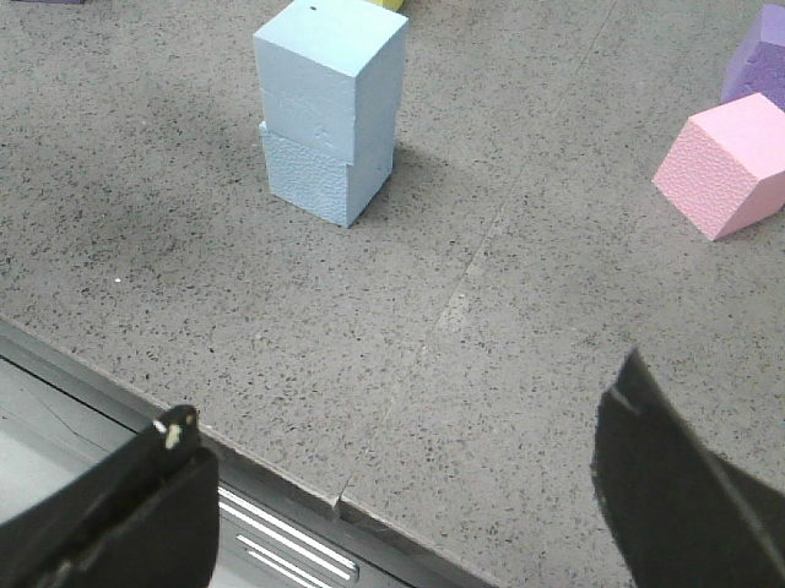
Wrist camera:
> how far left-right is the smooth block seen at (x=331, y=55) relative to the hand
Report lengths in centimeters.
3.3 centimeters left.
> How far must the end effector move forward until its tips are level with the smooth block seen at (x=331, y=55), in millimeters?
221 millimeters.
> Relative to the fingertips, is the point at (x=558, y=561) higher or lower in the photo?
Lower.
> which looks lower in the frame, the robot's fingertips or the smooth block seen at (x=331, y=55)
The robot's fingertips.
